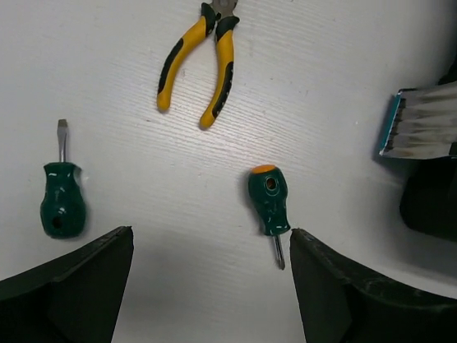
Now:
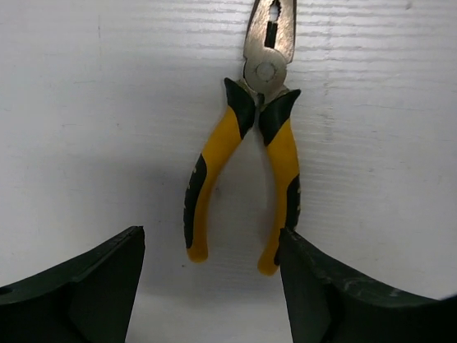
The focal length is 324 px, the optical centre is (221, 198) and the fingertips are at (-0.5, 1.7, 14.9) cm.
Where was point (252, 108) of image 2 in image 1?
[214, 19]
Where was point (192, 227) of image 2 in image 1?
[166, 79]
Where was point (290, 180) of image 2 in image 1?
[228, 62]
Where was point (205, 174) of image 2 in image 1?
[181, 47]
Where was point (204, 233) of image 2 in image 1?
[171, 87]
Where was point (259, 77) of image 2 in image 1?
[220, 4]
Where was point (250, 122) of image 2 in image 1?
[212, 26]
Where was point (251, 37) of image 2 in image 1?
out of view
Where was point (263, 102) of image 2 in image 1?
[220, 17]
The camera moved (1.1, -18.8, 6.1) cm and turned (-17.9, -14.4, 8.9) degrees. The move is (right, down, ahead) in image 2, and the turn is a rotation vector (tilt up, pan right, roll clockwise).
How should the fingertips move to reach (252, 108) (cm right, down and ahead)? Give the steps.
Same point in image 1: (214, 19)
Lens distortion: small
Corrected for the turn = (214, 19) rotated by (17.9, 14.4, -8.9) degrees = (261, -155)
Shift in y = -155 − 108 = -263 px
Pixels from centre = -155 − 198 = -353 px
Depth = (focal length × move down − pixels from centre × move ahead) / shift = (324 × (-18.8) − (-353) × 6.1) / (-263) = (-6091.2 − (-2153.3)) / (-263) = -3937.9 / (-263) = 15.0 cm
Right of the camera = (x − centre x) × depth / focal length = (252 − 221) × 15.0 / 324 = 1.4 cm
Down from the camera = (y − centre y) × depth / focal length = (108 − 198) × 15.0 / 324 = -4.2 cm
From the fingertips = (right, down, depth) − fingertips = (1.4, -4.2, 15.0) − (-0.5, 1.7, 14.9) = (1.9, -5.9, 0.1) cm
Would the fingertips close on that exact spot? no
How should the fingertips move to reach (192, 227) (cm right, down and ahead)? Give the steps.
Same point in image 1: (166, 79)
Lens distortion: small
Corrected for the turn = (166, 79) rotated by (17.9, 14.4, -8.9) degrees = (216, -46)
Shift in y = -46 − 227 = -273 px
Pixels from centre = -46 − 198 = -244 px
Depth = (focal length × move down − pixels from centre × move ahead) / shift = (324 × (-18.8) − (-244) × 6.1) / (-273) = (-6091.2 − (-1488.4)) / (-273) = -4602.8 / (-273) = 16.9 cm
Right of the camera = (x − centre x) × depth / focal length = (192 − 221) × 16.9 / 324 = -1.5 cm
Down from the camera = (y − centre y) × depth / focal length = (227 − 198) × 16.9 / 324 = 1.5 cm
From the fingertips = (right, down, depth) − fingertips = (-1.5, 1.5, 16.9) − (-0.5, 1.7, 14.9) = (-1.0, -0.2, 2.0) cm
Would the fingertips close on that exact spot? maybe
